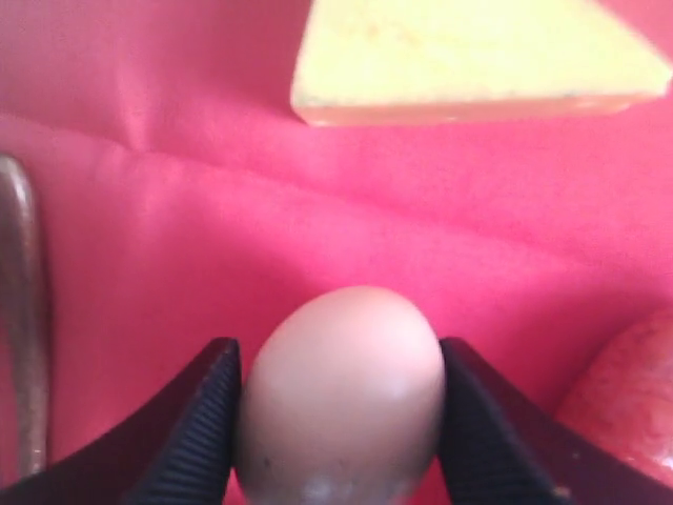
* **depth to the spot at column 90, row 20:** 138 mm
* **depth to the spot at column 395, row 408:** 94 mm
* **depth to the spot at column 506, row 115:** 116 mm
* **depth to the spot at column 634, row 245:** 125 mm
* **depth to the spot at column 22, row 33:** 142 mm
